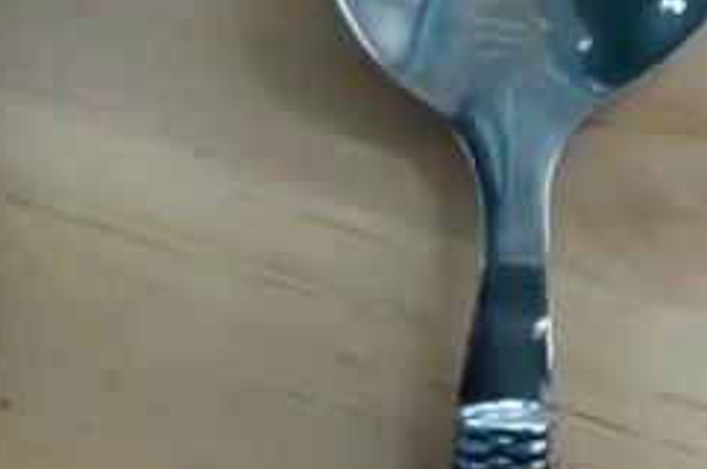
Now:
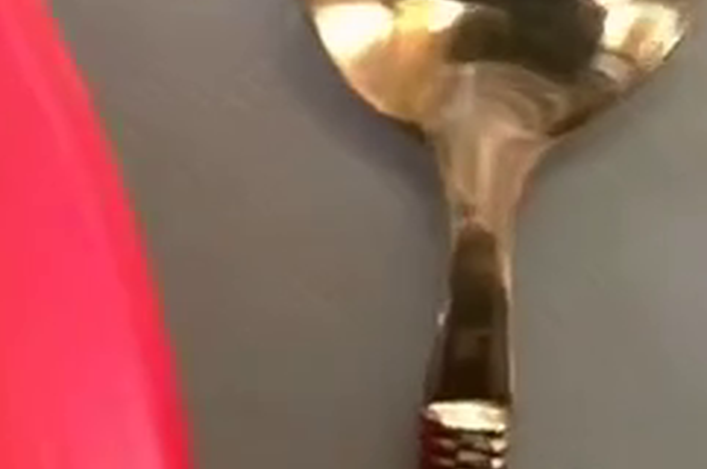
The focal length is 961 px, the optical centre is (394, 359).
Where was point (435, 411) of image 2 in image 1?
moved
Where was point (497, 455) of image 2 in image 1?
moved
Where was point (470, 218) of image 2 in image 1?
moved
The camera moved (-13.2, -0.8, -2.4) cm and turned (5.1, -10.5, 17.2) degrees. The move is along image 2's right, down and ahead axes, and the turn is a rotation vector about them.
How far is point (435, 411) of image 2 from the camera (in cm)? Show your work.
Match in image 1: it moved, so can't triangulate
Depth: about 10.8 cm
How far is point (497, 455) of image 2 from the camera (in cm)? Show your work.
Match in image 1: it moved, so can't triangulate
Depth: about 10.8 cm
